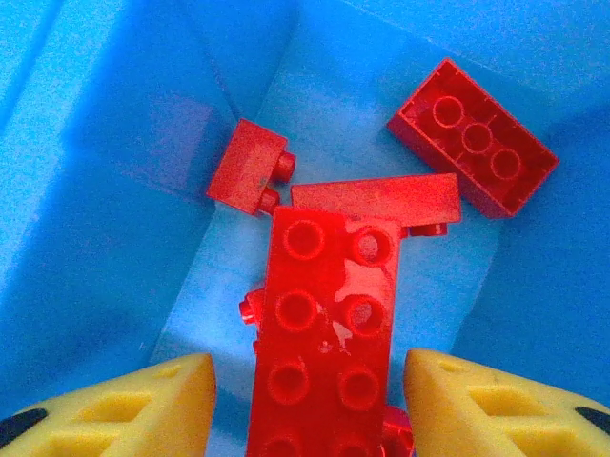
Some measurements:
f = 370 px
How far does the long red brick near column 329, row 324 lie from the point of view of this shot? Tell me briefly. Depth: 8.3 cm.
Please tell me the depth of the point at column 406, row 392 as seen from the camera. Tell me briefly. That's 9.2 cm.
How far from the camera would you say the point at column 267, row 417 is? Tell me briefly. 8.1 cm from the camera.
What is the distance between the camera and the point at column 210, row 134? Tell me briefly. About 12.2 cm.
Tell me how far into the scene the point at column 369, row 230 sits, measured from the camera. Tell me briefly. Maybe 8.3 cm.
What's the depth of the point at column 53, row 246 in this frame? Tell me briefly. Somewhere near 6.6 cm.
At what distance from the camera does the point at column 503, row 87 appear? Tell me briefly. About 17.2 cm from the camera.
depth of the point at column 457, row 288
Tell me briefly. About 17.1 cm.
